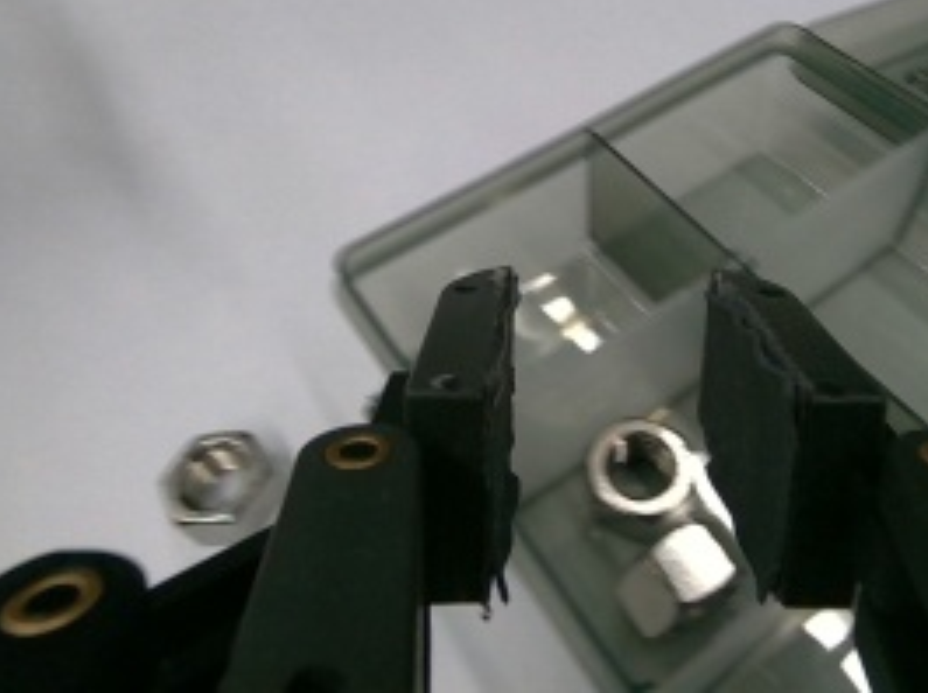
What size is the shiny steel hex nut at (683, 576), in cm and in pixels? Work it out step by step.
True size ≈ 2.1 cm
Edge pixels: (629, 619), (720, 547)
Apparent size = √((720 - 629)² + (619 - 547)²) = 116 px
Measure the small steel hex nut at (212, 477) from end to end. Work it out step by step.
True size ≈ 2.1 cm
Edge pixels: (166, 477), (267, 477)
Apparent size = 267 - 166 = 101 px
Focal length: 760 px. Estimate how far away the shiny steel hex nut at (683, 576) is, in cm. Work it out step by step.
Distance = focal length · true size / apparent size = 760 · 2.1 / 116 = 13.8 cm
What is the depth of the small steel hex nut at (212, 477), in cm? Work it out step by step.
Distance = focal length · true size / apparent size = 760 · 2.1 / 101 = 15.8 cm
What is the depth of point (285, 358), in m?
0.189
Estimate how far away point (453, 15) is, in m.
0.272
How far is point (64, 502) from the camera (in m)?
0.171
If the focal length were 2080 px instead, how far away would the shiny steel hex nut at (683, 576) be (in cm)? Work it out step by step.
Distance = focal length · true size / apparent size = 2080 · 2.1 / 116 = 37.7 cm
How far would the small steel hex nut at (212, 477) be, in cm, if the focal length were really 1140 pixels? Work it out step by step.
Distance = focal length · true size / apparent size = 1140 · 2.1 / 101 = 23.7 cm
